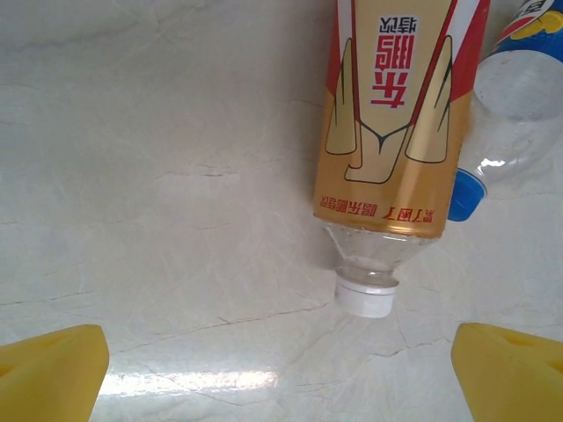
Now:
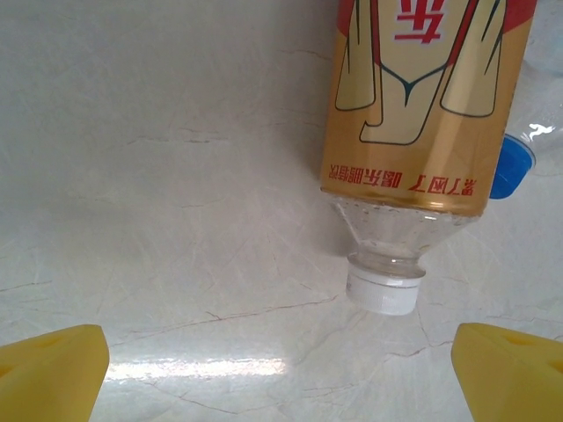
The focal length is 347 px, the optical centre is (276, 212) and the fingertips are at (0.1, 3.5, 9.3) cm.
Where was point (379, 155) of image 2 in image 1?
[359, 191]
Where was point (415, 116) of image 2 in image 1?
[387, 162]
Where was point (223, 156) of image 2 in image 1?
[232, 187]
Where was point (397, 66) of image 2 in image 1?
[372, 123]
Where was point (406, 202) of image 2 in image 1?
[381, 228]
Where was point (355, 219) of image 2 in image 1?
[341, 240]
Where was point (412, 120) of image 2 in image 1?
[384, 165]
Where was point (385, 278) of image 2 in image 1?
[366, 287]
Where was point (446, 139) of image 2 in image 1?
[410, 179]
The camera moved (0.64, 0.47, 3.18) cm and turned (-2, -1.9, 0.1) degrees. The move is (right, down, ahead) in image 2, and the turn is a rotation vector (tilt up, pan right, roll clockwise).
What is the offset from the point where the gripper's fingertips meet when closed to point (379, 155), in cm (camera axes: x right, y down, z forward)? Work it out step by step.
In image 1: (359, 191)
Lens distortion: small
Without the rotation = (359, 191) rotated by (2, 1.9, -0.1) degrees = (371, 178)
Disparity in y = 178 − 155 = 23 px
Pixels from centre = 178 − 212 = -34 px
Depth = (focal length × move down − pixels from centre × move ahead) / disparity = (347 × 0.47 − (-34) × 3.18) / 23 = (163.09 − (-108.12)) / 23 = 271.21 / 23 = 11.8 cm
Right of the camera = (x − centre x) × depth / focal length = (379 − 276) × 11.8 / 347 = 3.5 cm
Down from the camera = (y − centre y) × depth / focal length = (155 − 212) × 11.8 / 347 = -1.9 cm
From the fingertips = (right, down, depth) − fingertips = (3.5, -1.9, 11.8) − (0.1, 3.5, 9.3) = (3.4, -5.4, 2.5) cm
Is that point where the fingertips would close? no
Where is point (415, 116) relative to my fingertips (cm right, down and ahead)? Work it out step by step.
In image 1: (387, 162)
Lens distortion: small
Without the rotation = (387, 162) rotated by (2, 1.9, -0.1) degrees = (400, 149)
Disparity in y = 149 − 116 = 33 px
Pixels from centre = 149 − 212 = -63 px
Depth = (focal length × move down − pixels from centre × move ahead) / disparity = (347 × 0.47 − (-63) × 3.18) / 33 = (163.09 − (-200.34)) / 33 = 363.43 / 33 = 11.0 cm
Right of the camera = (x − centre x) × depth / focal length = (415 − 276) × 11.0 / 347 = 4.4 cm
Down from the camera = (y − centre y) × depth / focal length = (116 − 212) × 11.0 / 347 = -3.0 cm
From the fingertips = (right, down, depth) − fingertips = (4.4, -3.0, 11.0) − (0.1, 3.5, 9.3) = (4.3, -6.5, 1.7) cm
Is that point where the fingertips would close? no
